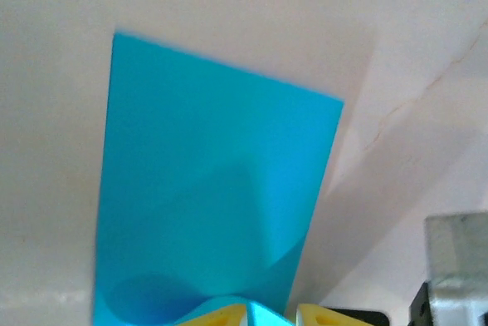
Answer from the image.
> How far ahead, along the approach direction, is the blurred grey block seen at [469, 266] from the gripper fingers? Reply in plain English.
Ignoring sideways offset, the blurred grey block seen at [469, 266] is ahead of the fingertips along the tool axis by 1.2cm.
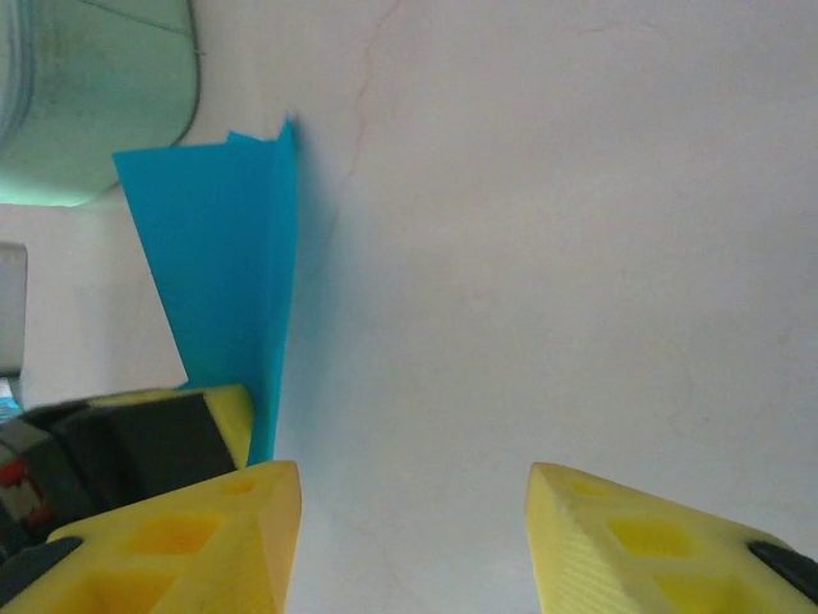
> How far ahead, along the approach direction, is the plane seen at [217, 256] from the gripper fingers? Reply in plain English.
Ignoring sideways offset, the plane seen at [217, 256] is ahead of the fingertips along the tool axis by 14.6cm.
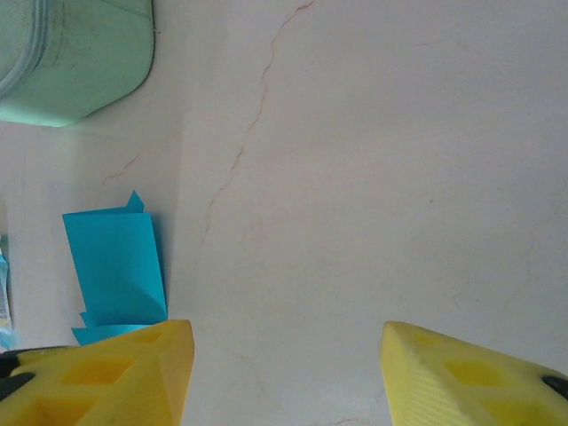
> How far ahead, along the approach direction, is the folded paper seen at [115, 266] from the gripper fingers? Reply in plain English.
Ignoring sideways offset, the folded paper seen at [115, 266] is ahead of the fingertips along the tool axis by 18.4cm.
